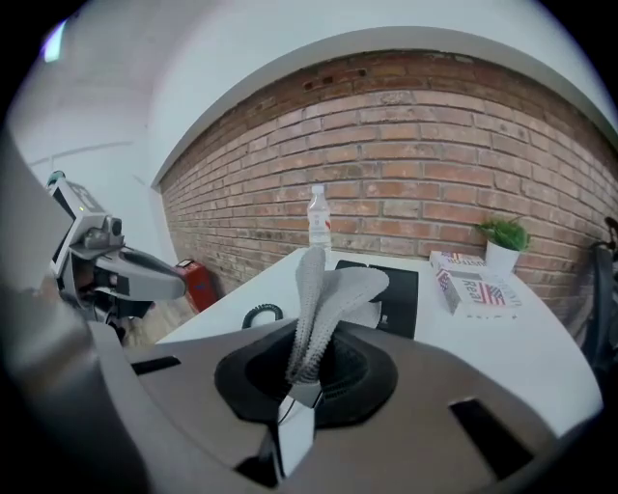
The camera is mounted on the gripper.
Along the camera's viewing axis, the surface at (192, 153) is 807 mm out.
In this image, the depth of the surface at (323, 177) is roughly 474 mm.
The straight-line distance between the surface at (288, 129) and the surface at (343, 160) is 258 mm.
